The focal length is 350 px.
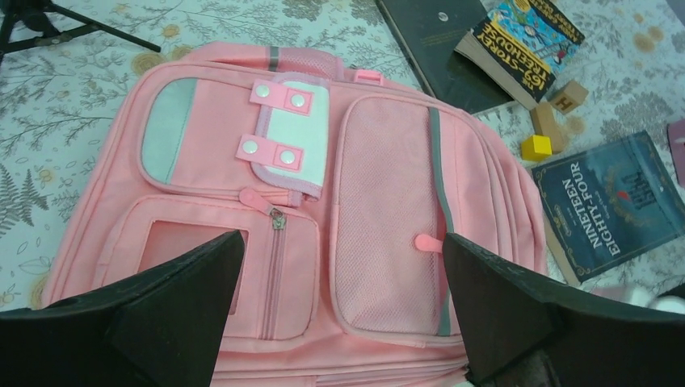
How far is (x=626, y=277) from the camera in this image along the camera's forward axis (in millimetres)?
429

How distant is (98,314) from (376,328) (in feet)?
0.728

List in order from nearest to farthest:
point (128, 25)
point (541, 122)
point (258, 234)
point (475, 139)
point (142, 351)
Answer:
point (142, 351) → point (258, 234) → point (475, 139) → point (128, 25) → point (541, 122)

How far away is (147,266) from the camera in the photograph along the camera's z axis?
0.255 meters

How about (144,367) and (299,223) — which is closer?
(144,367)

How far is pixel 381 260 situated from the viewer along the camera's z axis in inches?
10.89

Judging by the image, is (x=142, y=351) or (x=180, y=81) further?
(x=180, y=81)

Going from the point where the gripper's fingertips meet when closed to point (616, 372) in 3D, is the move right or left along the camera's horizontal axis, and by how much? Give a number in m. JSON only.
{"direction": "right", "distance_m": 0.047}

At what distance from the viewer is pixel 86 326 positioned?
61mm

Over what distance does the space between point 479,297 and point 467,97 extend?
404mm

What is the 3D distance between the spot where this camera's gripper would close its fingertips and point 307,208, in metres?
0.147

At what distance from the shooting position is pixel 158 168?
0.281 metres

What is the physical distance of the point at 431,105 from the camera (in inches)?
13.40

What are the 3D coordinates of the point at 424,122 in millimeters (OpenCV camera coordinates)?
(77, -72, 332)

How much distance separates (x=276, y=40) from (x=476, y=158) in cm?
29.6

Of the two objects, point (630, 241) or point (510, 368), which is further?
point (630, 241)

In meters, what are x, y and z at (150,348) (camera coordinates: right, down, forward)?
(-0.045, 0.036, 0.081)

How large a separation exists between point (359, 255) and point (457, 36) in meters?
0.371

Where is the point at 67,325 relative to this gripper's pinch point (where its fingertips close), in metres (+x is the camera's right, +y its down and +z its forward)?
(-0.043, 0.002, -0.093)

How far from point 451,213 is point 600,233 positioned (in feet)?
0.833

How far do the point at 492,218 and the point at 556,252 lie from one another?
0.166 m

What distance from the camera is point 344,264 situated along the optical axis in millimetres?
272

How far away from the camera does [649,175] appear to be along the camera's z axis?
458 millimetres

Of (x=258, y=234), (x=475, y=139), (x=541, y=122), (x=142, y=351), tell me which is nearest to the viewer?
(x=142, y=351)

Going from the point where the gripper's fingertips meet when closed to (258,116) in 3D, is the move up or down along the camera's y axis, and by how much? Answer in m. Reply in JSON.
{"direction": "up", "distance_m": 0.092}

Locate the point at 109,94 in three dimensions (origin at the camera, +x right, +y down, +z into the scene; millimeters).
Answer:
(-265, -116, 388)

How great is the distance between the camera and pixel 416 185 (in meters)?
0.306
